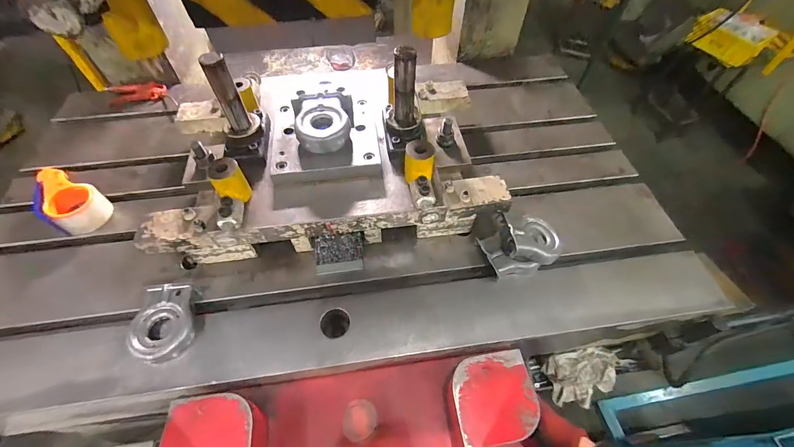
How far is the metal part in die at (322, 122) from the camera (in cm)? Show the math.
Edges: (294, 126), (351, 126)
Physical size across the line of sight ≈ 10.9 cm
Apparent size = 351 − 294 = 57 px
Focal length ≈ 340 px
Distance from the camera = focal length × physical size ÷ apparent size = 340 × 10.9 ÷ 57 = 65.0 cm
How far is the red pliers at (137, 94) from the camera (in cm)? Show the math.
Edges: (108, 91), (166, 85)
Physical size across the line of sight ≈ 15.7 cm
Apparent size = √((166 − 108)² + (91 − 85)²) = 58 px
Distance from the camera = focal length × physical size ÷ apparent size = 340 × 15.7 ÷ 58 = 92.0 cm
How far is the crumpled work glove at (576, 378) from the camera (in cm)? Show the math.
Edges: (543, 372), (616, 372)
Physical size across the line of sight ≈ 16.0 cm
Apparent size = 616 − 543 = 73 px
Distance from the camera = focal length × physical size ÷ apparent size = 340 × 16.0 ÷ 73 = 74.5 cm
